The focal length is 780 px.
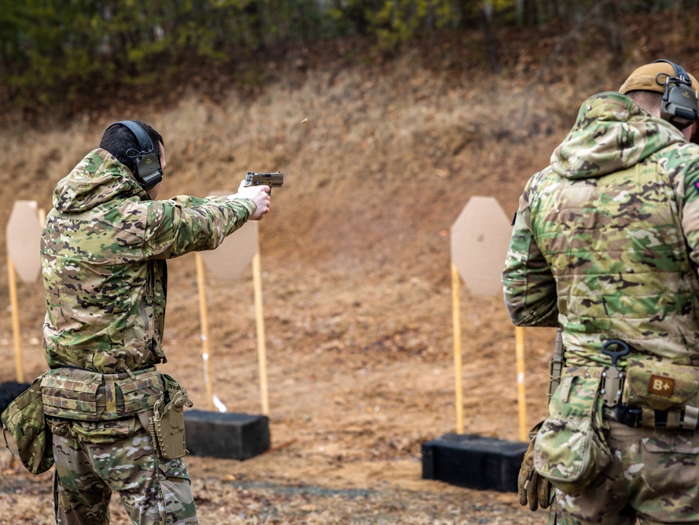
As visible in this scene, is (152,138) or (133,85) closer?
(152,138)

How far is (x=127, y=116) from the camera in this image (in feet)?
45.4

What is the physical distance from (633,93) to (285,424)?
5048mm

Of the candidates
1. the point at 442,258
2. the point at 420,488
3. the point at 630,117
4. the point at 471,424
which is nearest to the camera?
the point at 630,117

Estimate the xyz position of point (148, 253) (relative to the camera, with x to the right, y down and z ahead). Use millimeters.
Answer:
(-703, -33, 2751)

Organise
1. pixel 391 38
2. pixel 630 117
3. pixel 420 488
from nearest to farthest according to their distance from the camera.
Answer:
pixel 630 117 → pixel 420 488 → pixel 391 38

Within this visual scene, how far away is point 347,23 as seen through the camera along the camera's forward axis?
45.1ft

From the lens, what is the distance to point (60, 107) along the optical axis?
47.4 ft

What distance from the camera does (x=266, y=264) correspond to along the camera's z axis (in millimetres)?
10901

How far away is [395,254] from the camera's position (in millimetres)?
10180

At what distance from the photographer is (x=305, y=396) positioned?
768cm

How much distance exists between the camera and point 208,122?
1311cm

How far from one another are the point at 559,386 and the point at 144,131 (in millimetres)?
1748

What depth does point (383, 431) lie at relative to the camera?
6442 millimetres

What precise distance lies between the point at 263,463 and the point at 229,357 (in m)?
3.53

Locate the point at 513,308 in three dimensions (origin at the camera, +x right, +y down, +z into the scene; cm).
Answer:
(53, 15, 249)

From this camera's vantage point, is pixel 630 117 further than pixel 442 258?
No

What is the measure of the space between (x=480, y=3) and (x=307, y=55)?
338cm

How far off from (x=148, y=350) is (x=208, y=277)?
8.13m

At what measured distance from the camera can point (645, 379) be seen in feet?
6.88

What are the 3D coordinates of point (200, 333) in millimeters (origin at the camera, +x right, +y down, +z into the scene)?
(-1878, 890, 9857)

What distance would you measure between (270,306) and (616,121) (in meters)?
7.98

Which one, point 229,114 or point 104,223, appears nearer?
point 104,223
